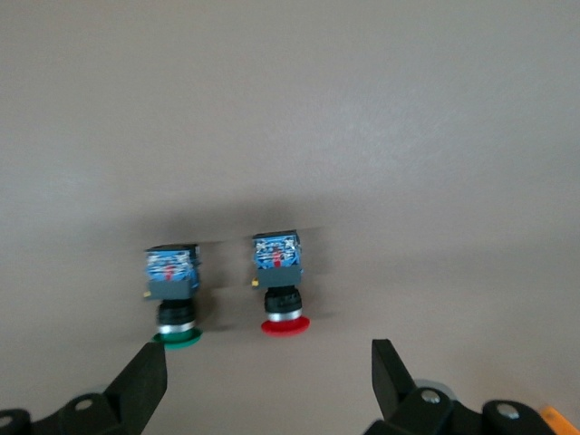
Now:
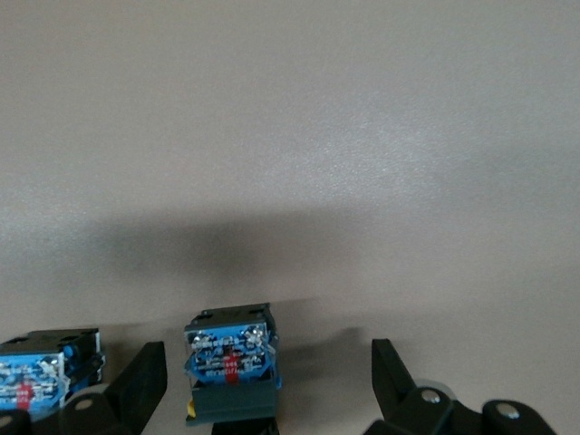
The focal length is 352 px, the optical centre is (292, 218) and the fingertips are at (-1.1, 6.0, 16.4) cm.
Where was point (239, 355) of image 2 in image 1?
[281, 251]
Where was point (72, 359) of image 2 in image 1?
[190, 256]
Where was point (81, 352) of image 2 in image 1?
[192, 253]
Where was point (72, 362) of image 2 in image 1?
[190, 257]
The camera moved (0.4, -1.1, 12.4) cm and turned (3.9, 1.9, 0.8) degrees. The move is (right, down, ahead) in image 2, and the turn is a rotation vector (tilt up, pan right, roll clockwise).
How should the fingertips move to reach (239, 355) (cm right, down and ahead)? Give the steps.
Same point in image 1: (281, 251)
Lens distortion: small
With the camera's turn undone = (281, 251) rotated by (-3.9, -1.9, -0.8) degrees = (270, 276)
Shift in y = 276 - 355 = -79 px
Pixels from centre = 276 - 218 = 58 px
Depth = (focal length * move down - pixels from centre * move ahead) / shift = (352 * (-1.1) - 58 * 12.4) / (-79) = (-387.2 - 719.2) / (-79) = -1106.4 / (-79) = 14.0 cm
Right of the camera = (x - centre x) * depth / focal length = (239 - 292) * 14.0 / 352 = -2.1 cm
Down from the camera = (y - centre y) * depth / focal length = (355 - 218) * 14.0 / 352 = 5.4 cm
From the fingertips = (right, down, depth) - fingertips = (-2.1, 5.4, 14.0) - (-1.1, 6.0, 16.4) = (-1.0, -0.6, -2.4) cm
Between the fingers? yes
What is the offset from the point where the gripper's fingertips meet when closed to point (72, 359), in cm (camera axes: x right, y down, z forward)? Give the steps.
Same point in image 1: (190, 256)
Lens distortion: small
With the camera's turn undone = (190, 256) rotated by (-3.9, -1.9, -0.8) degrees = (177, 283)
Shift in x = 177 - 72 = 105 px
Pixels from centre = 177 - 292 = -115 px
Depth = (focal length * move right - pixels from centre * move ahead) / shift = (352 * 0.4 - (-115) * 12.4) / 105 = (140.8 - (-1426)) / 105 = 1566.8 / 105 = 14.9 cm
Right of the camera ~ -9.4 cm
Down from the camera ~ 6.1 cm
From the fingertips = (right, down, depth) - fingertips = (-9.4, 6.1, 14.9) - (-1.1, 6.0, 16.4) = (-8.3, 0.1, -1.5) cm
Between the fingers? no
